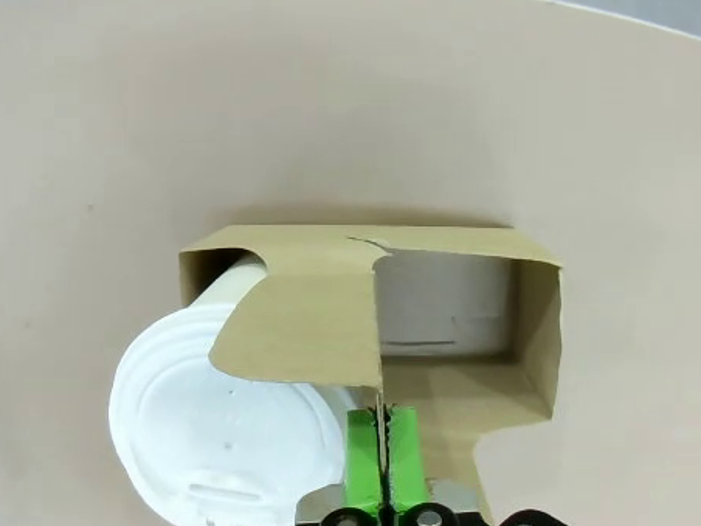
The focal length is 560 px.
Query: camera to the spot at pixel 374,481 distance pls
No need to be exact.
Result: 0.13 m.
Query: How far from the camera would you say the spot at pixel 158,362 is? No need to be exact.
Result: 0.18 m.
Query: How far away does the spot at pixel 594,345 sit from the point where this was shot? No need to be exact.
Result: 0.35 m.
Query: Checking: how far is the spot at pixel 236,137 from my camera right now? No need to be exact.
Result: 0.33 m.
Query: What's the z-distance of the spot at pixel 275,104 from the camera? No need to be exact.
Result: 0.33 m.
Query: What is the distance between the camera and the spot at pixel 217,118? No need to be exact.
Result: 0.33 m.
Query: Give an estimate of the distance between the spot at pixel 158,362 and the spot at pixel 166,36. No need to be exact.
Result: 0.23 m.
